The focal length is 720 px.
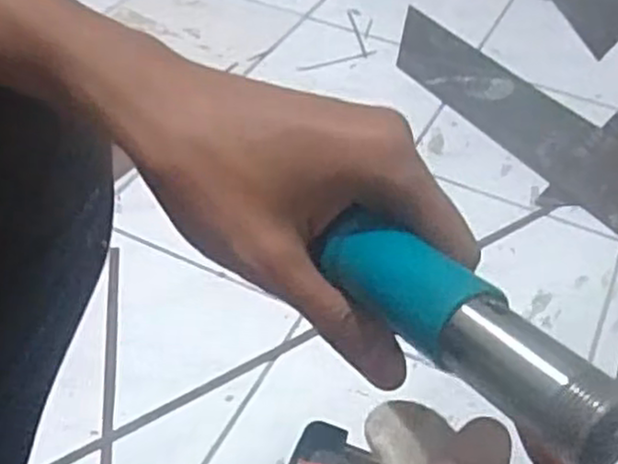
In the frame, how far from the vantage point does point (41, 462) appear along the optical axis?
656mm

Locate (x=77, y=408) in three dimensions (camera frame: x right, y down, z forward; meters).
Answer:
(-0.232, 0.176, 0.702)

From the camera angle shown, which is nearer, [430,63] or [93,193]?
[93,193]

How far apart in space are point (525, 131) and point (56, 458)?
0.767 metres

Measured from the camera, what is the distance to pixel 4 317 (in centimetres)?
36.2

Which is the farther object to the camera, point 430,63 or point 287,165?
point 430,63

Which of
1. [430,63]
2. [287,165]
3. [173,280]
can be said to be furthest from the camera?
[430,63]

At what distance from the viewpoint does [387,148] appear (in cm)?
24.4

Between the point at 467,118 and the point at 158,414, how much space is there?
0.653 m

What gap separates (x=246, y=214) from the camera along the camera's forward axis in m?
0.250

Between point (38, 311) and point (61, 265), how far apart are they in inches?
1.11

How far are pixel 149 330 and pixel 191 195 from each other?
55.6 centimetres

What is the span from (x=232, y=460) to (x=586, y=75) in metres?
0.876

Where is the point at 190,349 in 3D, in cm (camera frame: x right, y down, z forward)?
(-12.9, 12.8, 77.0)

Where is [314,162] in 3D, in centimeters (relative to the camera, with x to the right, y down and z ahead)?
(0.2, -2.3, 24.8)

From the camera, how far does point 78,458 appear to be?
665 millimetres

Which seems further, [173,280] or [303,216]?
[173,280]

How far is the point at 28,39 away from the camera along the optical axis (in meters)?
0.271

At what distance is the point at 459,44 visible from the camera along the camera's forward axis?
1259 mm

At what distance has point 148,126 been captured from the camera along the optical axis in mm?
257

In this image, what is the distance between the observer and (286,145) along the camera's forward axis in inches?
9.84

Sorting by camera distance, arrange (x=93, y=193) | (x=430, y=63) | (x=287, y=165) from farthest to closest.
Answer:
(x=430, y=63)
(x=93, y=193)
(x=287, y=165)

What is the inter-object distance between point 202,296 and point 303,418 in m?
0.203
